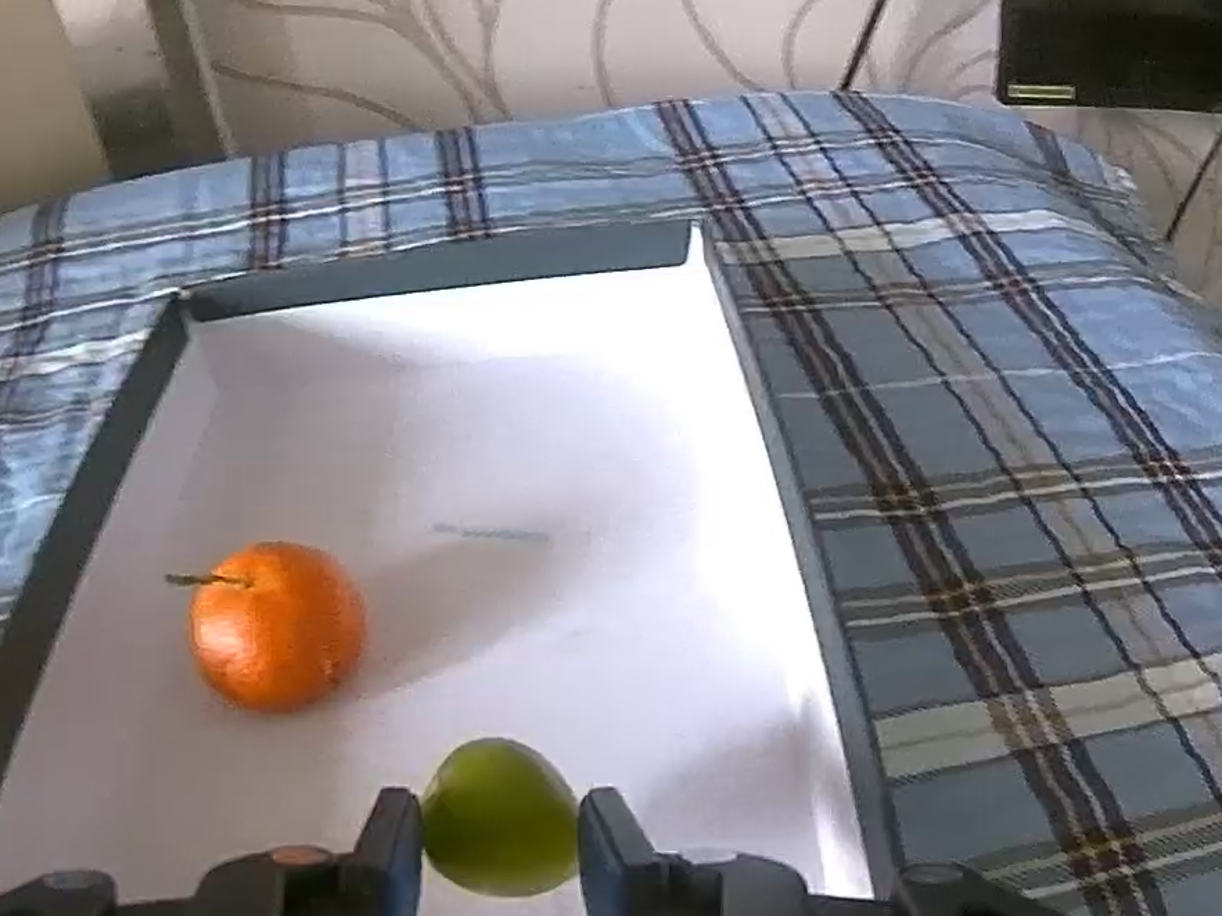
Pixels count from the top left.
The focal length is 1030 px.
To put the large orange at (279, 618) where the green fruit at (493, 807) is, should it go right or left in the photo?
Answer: Right.
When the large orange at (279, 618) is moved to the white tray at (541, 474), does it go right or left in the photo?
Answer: Right.
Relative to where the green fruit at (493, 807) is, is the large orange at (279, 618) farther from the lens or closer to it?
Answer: Farther.
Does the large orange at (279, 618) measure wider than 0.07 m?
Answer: No.
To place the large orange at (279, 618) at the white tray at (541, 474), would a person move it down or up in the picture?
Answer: Up.
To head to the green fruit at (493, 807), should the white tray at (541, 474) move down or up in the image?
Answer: Down.
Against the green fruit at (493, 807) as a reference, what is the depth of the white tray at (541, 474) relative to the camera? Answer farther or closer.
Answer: Farther.
